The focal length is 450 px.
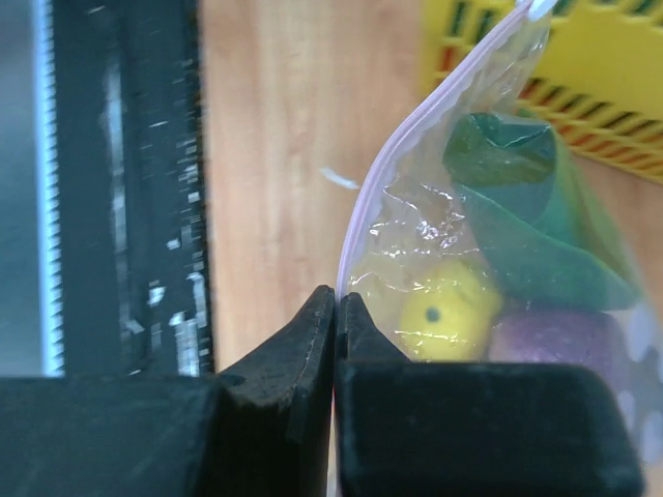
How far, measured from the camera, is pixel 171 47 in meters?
0.395

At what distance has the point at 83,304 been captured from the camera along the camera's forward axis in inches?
14.70

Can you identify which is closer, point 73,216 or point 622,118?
point 622,118

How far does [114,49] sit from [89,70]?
28mm

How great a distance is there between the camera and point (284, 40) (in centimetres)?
39.3

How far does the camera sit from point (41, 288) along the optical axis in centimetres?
37.6

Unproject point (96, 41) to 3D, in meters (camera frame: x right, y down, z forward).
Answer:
(-0.204, -0.180, 0.395)

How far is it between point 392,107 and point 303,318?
1.012ft

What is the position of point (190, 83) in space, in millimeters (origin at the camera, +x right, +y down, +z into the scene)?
(-123, -144, 392)

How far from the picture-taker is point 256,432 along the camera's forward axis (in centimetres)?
5.1

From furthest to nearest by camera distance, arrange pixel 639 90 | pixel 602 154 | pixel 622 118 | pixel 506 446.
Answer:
1. pixel 602 154
2. pixel 622 118
3. pixel 639 90
4. pixel 506 446

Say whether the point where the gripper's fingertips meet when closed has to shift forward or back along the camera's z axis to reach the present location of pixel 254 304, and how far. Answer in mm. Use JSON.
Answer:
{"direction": "forward", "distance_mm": 223}

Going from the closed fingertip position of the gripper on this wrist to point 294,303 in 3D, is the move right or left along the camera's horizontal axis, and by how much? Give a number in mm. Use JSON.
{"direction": "left", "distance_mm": 32}

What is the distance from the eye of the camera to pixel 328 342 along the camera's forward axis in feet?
0.359

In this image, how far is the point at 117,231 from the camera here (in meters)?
0.379

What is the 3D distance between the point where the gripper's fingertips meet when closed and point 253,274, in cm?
23.5

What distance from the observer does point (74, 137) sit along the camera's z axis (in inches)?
15.24

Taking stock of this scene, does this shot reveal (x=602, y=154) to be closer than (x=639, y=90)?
No

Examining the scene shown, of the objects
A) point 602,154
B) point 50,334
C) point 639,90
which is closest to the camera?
point 639,90

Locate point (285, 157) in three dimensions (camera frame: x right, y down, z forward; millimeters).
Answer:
(-39, -78, 384)

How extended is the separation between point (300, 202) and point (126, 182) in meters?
0.148

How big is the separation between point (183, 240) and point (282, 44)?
19.2 cm

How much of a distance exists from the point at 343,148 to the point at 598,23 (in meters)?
0.216

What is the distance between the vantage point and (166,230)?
380 mm

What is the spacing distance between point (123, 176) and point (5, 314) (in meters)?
0.146

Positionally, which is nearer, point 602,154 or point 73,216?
point 602,154

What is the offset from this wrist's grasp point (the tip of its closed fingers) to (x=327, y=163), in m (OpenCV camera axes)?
(-0.005, -0.090, 0.232)
